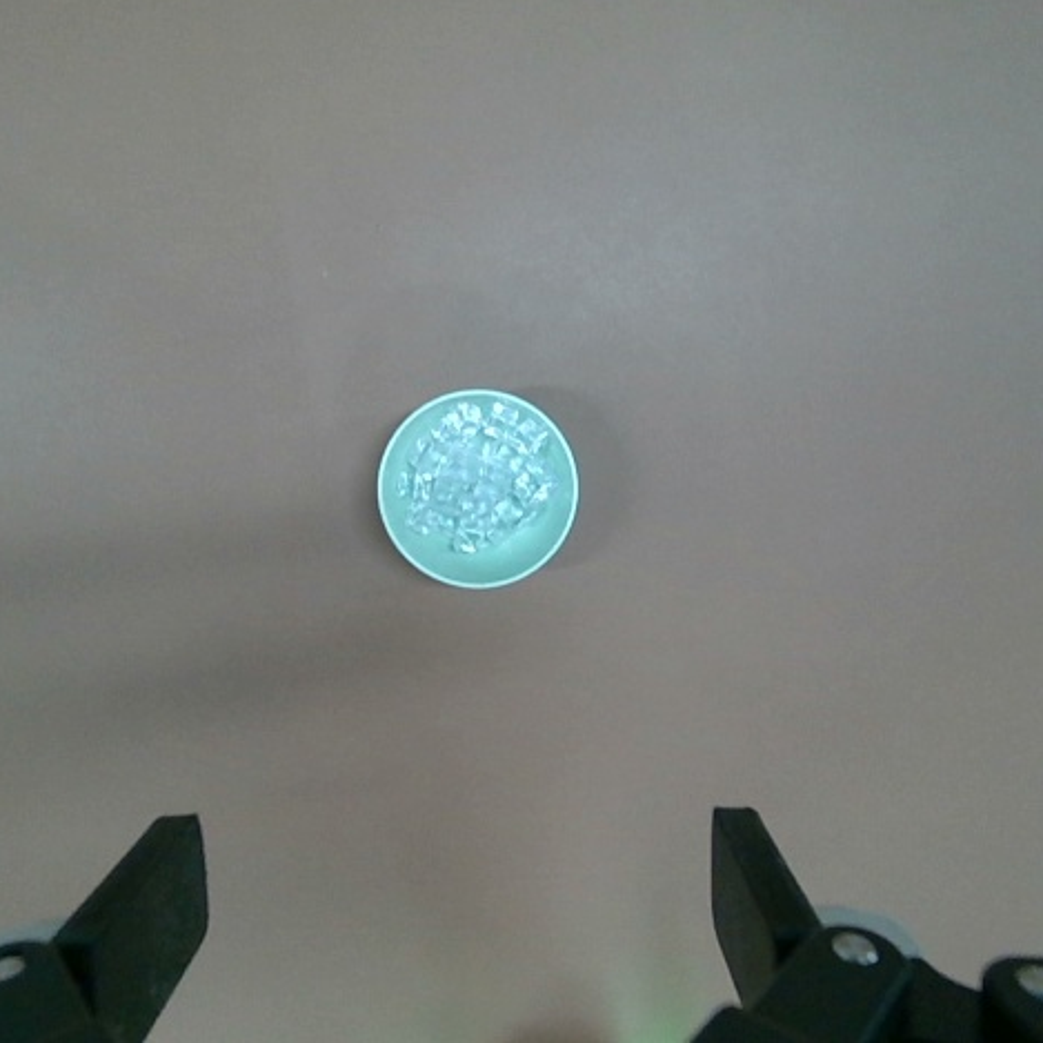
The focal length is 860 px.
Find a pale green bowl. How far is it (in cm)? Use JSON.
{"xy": [514, 559], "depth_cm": 60.9}
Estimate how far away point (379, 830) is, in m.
0.678
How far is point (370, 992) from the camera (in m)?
0.703
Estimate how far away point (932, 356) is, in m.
0.626
